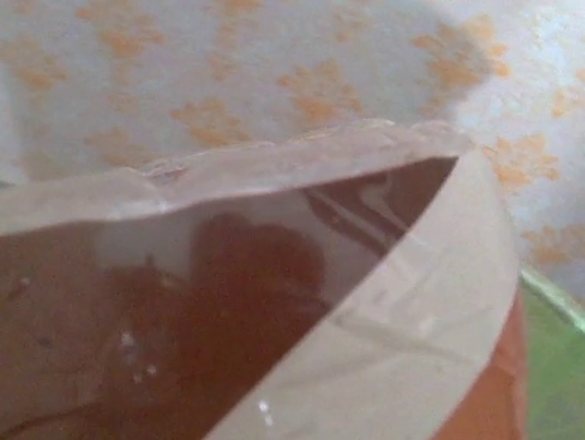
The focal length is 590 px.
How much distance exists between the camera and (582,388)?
26.8 centimetres

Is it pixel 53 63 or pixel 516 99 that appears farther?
pixel 53 63

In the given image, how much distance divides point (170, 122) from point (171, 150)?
31mm

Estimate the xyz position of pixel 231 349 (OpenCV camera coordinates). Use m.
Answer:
(-0.005, 0.012, 0.053)

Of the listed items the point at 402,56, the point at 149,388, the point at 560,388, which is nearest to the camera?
the point at 149,388

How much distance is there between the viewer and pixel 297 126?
16.88 inches

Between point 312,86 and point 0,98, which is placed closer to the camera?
point 312,86

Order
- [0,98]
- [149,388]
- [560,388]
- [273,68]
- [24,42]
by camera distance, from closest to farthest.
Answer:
[149,388] → [560,388] → [273,68] → [24,42] → [0,98]

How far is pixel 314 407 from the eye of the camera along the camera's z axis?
52 millimetres

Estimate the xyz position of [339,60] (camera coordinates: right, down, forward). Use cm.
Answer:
(3.0, -10.1, 38.0)

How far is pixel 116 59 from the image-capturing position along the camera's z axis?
41.8cm

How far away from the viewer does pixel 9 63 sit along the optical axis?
1.453ft

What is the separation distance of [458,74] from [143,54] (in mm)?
212

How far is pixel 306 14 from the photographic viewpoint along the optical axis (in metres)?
0.359

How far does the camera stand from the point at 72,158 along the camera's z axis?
1.681 feet

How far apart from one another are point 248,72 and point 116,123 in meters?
0.130

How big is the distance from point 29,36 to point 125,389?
0.434 meters

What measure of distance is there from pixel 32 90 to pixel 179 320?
46.5 centimetres

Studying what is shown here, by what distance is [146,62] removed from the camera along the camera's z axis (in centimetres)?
41.4

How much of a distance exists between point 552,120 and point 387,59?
11.2 centimetres

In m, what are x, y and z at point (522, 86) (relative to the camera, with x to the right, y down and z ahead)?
(0.140, -0.081, 0.365)

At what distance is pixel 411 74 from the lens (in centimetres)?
37.6

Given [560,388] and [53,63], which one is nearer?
[560,388]
